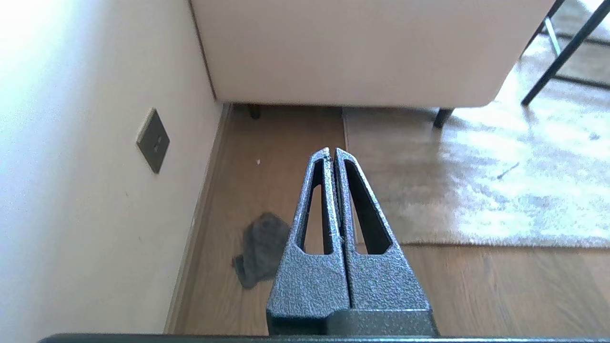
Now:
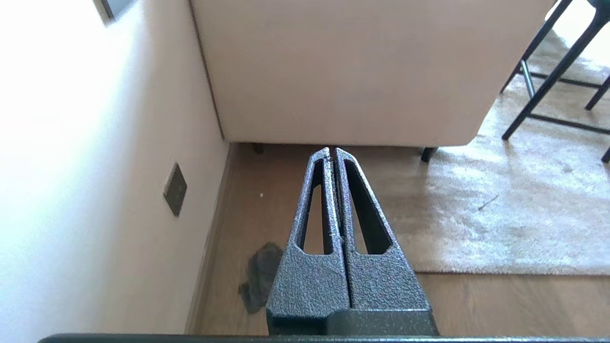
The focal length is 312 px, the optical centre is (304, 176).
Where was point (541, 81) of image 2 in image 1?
[566, 42]
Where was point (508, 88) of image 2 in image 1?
[526, 54]
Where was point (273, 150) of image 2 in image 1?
[271, 115]
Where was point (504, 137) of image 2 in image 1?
[524, 102]
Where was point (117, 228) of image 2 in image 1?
[67, 170]
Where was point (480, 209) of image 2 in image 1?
[499, 178]
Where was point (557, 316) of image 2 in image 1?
[589, 292]
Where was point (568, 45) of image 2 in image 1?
[589, 11]
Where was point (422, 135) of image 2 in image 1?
[438, 93]
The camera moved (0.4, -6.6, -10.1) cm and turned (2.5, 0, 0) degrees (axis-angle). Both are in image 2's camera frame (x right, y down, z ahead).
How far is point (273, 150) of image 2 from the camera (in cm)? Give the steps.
Match in image 1: (271, 115)
Lens distortion: small
Corrected for the turn = (271, 115) rotated by (-2.5, 0, 0) degrees = (271, 129)
Disparity in y = 129 - 150 = -21 px
Pixels from centre = 129 - 176 = -47 px
Depth = (focal length * move down - pixels from centre * move ahead) / disparity = (312 * (-6.6) - (-47) * (-10.1)) / (-21) = (-2059.2 - 474.7) / (-21) = -2533.9 / (-21) = 120.7 cm
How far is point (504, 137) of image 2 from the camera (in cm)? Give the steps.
Match in image 1: (524, 102)
Lens distortion: small
Corrected for the turn = (524, 102) rotated by (-2.5, 0, 0) degrees = (522, 116)
Disparity in y = 116 - 137 = -21 px
Pixels from centre = 116 - 176 = -60 px
Depth = (focal length * move down - pixels from centre * move ahead) / disparity = (312 * (-6.6) - (-60) * (-10.1)) / (-21) = (-2059.2 - 606) / (-21) = -2665.2 / (-21) = 126.9 cm
